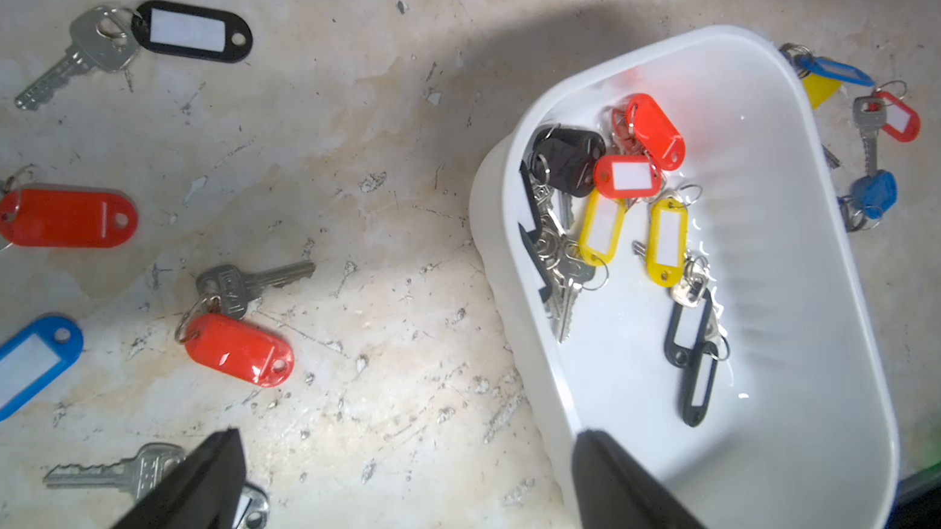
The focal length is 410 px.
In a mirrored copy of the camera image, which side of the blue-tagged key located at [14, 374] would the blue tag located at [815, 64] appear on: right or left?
left
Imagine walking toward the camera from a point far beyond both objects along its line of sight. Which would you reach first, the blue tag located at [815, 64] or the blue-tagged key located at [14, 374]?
the blue tag
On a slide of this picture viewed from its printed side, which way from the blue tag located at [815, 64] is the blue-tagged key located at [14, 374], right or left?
left
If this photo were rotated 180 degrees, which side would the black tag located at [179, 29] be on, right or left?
right
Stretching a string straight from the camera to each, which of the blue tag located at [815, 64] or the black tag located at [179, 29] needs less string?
the black tag
